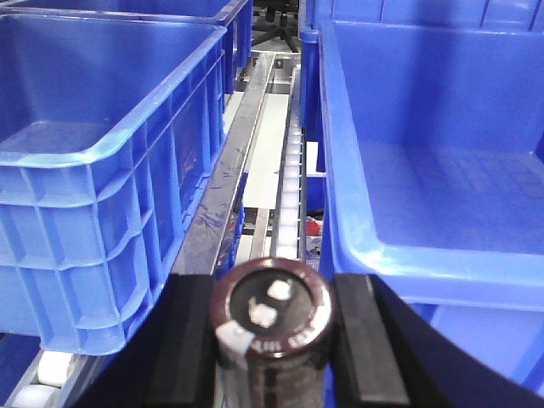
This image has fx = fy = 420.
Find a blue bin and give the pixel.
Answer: [443, 171]
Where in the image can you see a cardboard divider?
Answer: Not visible.
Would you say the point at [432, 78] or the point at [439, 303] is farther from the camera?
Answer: The point at [432, 78].
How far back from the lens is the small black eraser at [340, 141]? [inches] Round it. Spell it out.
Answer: Small black eraser not found.
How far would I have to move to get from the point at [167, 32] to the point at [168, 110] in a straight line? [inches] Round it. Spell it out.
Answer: Eleven inches.
